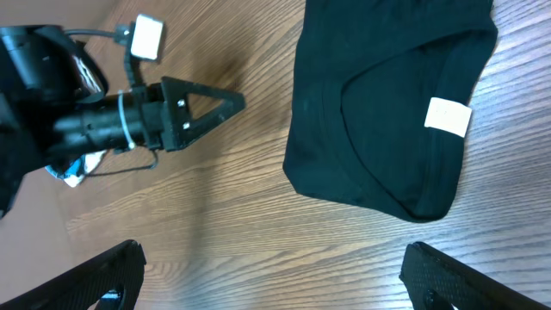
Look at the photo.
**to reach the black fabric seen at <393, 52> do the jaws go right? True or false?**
True.

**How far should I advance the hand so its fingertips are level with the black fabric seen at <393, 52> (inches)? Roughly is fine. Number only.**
9

